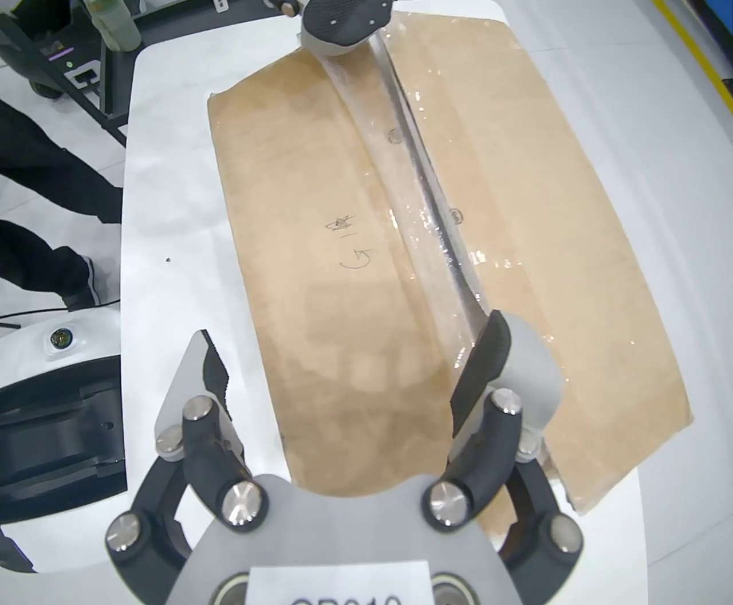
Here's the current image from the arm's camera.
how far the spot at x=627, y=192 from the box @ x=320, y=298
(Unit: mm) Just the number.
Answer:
1481
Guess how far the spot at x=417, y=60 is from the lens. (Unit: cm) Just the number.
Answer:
17.4
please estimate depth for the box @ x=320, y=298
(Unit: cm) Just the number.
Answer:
16.4
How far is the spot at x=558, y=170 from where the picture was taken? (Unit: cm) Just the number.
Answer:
17.2
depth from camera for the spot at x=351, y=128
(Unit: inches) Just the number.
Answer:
6.9
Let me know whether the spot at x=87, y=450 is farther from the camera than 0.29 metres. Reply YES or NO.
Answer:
YES.
